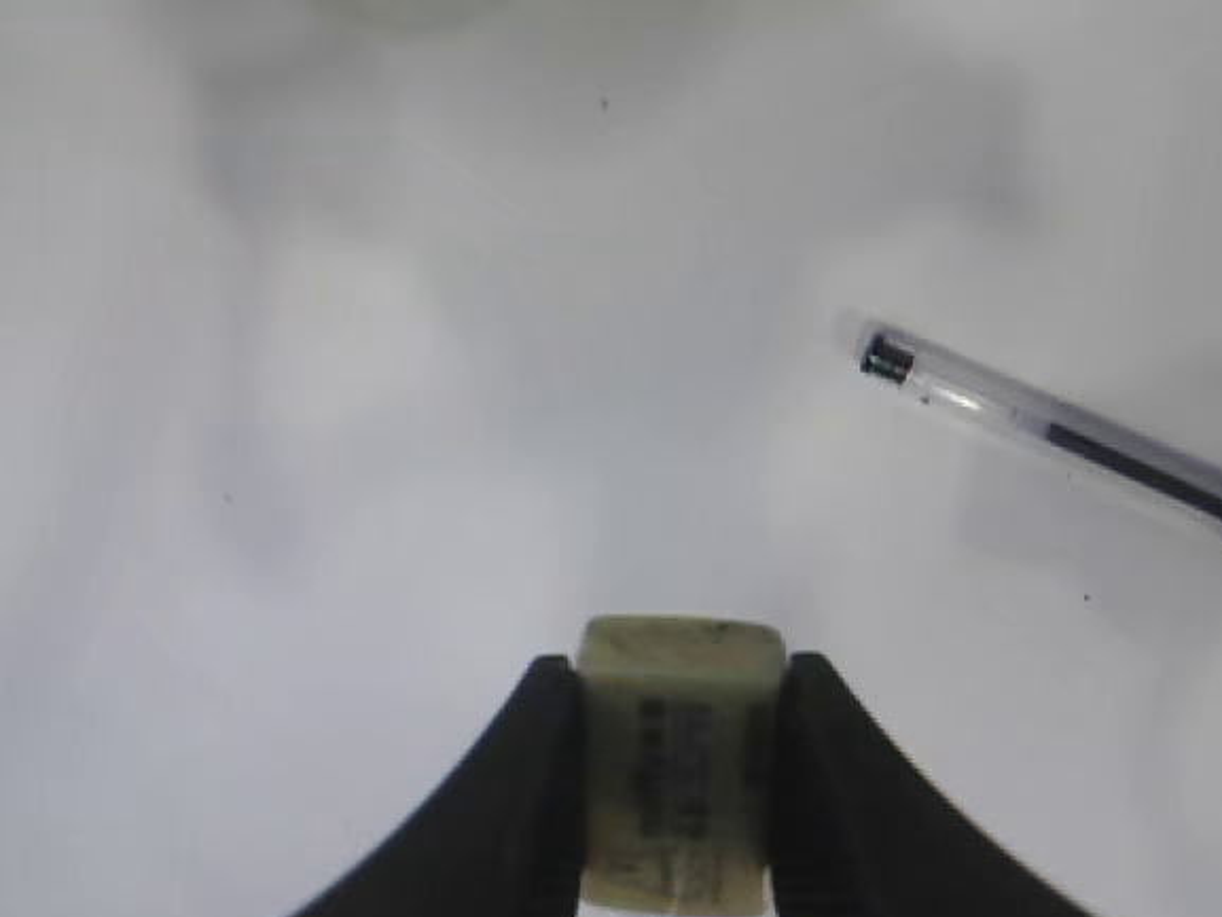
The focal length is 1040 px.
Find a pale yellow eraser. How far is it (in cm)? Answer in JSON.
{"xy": [680, 689], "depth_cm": 10.4}
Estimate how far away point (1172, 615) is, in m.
0.215
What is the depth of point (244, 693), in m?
0.224
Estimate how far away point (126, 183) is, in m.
0.208
